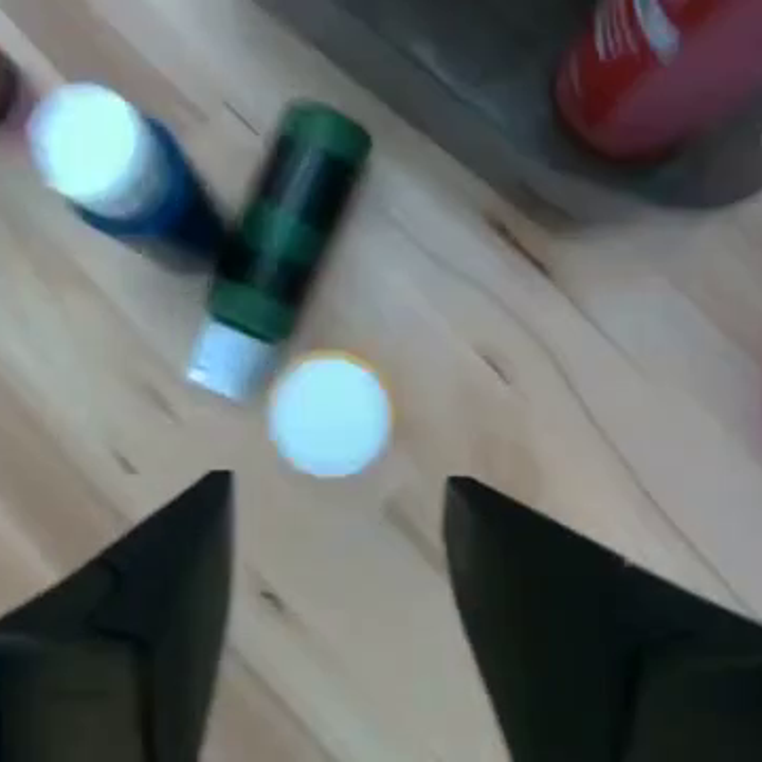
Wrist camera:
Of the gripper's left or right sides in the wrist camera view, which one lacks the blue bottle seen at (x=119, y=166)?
right

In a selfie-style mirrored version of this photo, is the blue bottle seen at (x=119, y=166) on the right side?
yes

